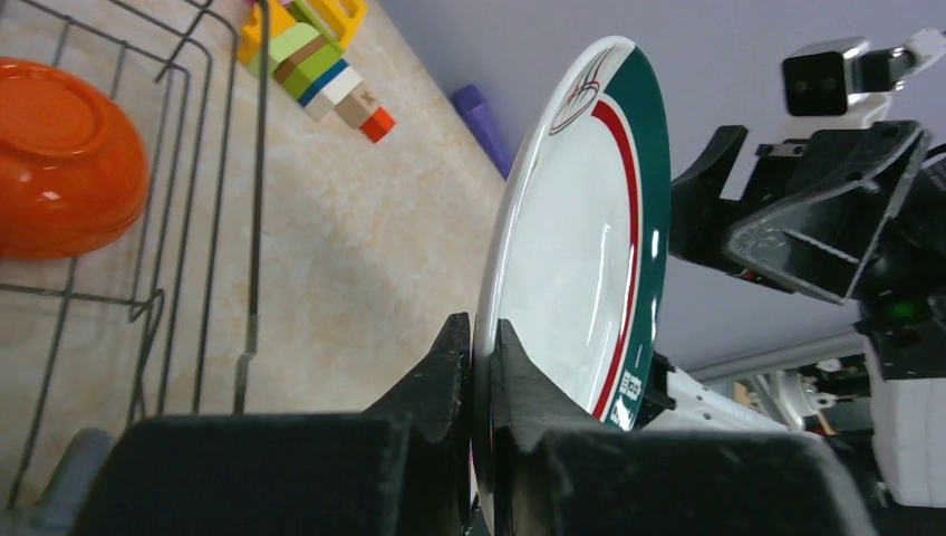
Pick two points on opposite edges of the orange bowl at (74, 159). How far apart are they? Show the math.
Real span ≈ 9.5 cm
Edge pixels: (74, 76), (74, 255)
Span in pixels = 255 − 76 = 179 px
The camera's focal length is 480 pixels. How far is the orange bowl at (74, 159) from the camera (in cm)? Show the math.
Depth = focal length × real span / span in pixels = 480 × 9.5 / 179 = 25.5 cm
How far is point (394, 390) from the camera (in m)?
0.089
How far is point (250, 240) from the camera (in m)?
0.378
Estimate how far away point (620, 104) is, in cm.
19.6
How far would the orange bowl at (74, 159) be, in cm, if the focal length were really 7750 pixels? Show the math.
Depth = focal length × real span / span in pixels = 7750 × 9.5 / 179 = 411.3 cm
